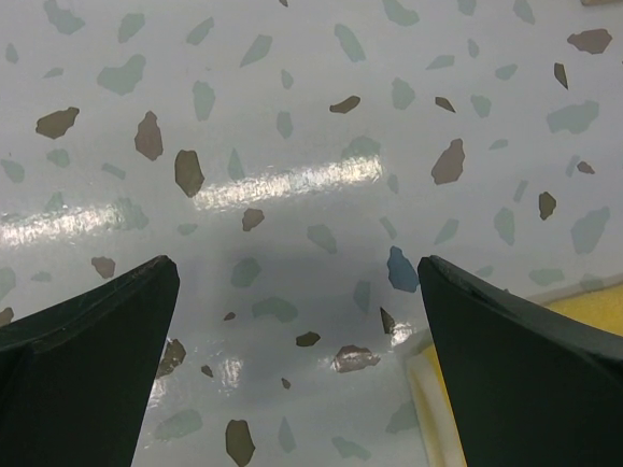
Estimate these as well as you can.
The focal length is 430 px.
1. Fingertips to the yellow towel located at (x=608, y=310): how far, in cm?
13.7 centimeters
